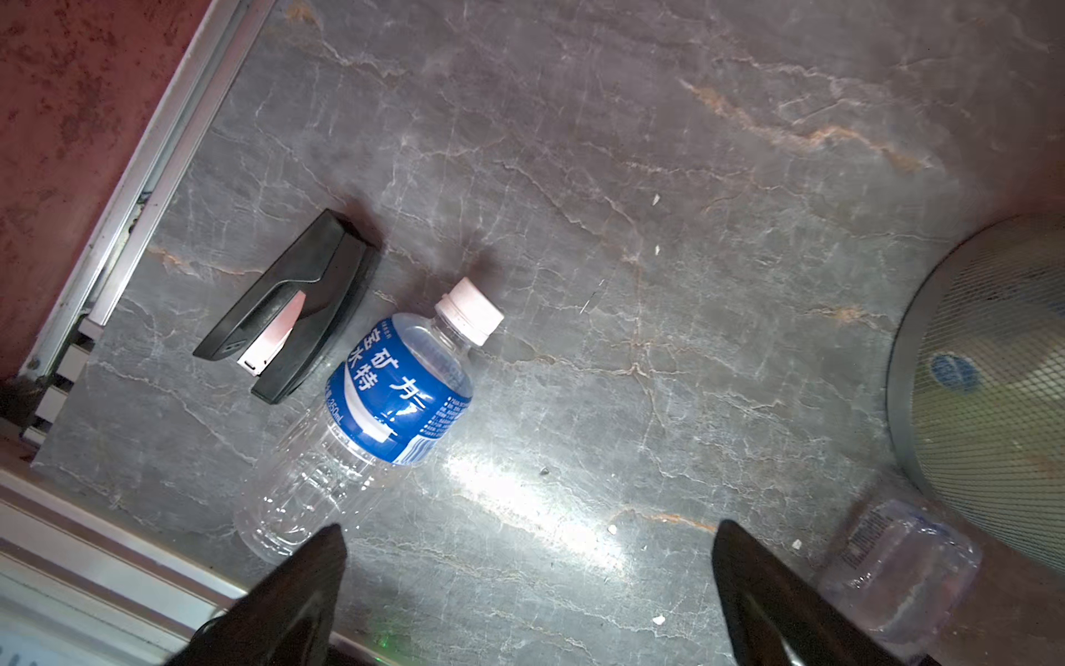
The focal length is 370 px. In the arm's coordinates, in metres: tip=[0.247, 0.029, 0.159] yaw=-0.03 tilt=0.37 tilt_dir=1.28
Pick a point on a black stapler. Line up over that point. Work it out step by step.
Black stapler: at (289, 312)
Where the gripper would land: (506, 385)
Error right in the picture ≈ -0.115 m
Error up in the picture ≈ 0.048 m
Picture right, in the arm's axes = (cos(yaw), sin(yaw)) = (cos(-0.03), sin(-0.03)) = (1.000, -0.030)
Picture up, in the arm's axes = (-sin(yaw), cos(yaw)) = (0.030, 1.000)
Move = error right * picture right + error up * picture up = -0.115 * (1.000, -0.030) + 0.048 * (0.030, 1.000) = (-0.114, 0.051) m
Goal = tip + move = (0.247, 0.029) + (-0.114, 0.051) = (0.133, 0.080) m
Distance to move = sqrt((-0.114)^2 + 0.051^2) = 0.125 m
Lined up to begin with (within 0.02 m)? 0.125 >= 0.02, so no
